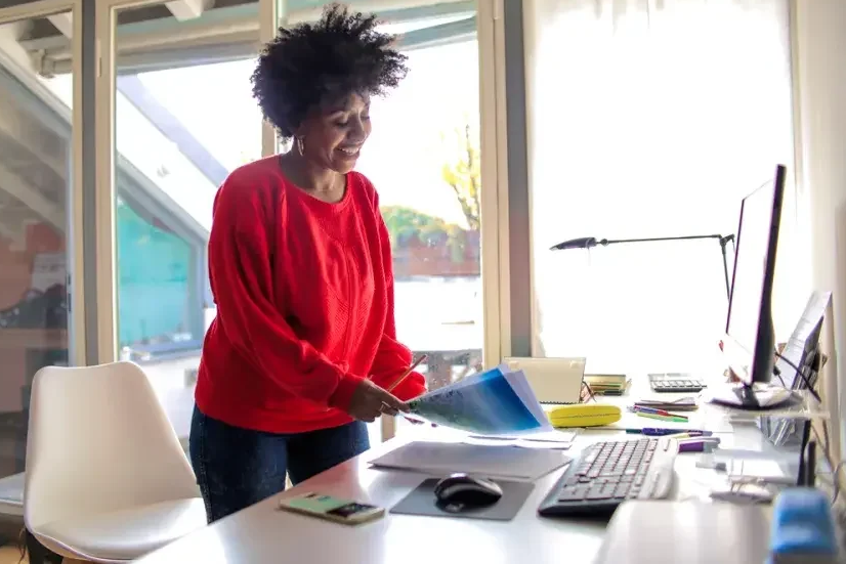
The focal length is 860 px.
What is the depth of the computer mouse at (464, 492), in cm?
121.1
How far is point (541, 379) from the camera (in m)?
2.260
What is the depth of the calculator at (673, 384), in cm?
234.2
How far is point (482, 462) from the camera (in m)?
1.490
